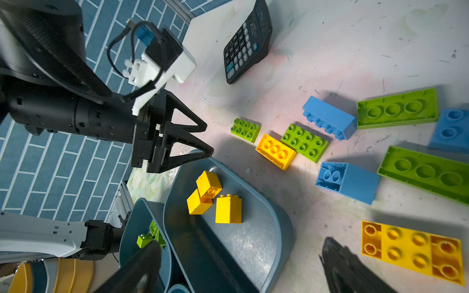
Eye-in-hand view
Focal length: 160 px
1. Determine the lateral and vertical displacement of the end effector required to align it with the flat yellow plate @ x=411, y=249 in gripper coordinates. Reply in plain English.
Move 154 mm to the right and 48 mm down.
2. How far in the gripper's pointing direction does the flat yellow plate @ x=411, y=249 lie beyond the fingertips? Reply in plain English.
About 30 mm, forward only.
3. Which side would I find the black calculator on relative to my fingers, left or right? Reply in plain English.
Right, I think.
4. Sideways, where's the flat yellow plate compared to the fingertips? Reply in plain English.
Looks like 154 mm to the right.
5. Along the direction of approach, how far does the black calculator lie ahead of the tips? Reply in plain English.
The black calculator: 356 mm.
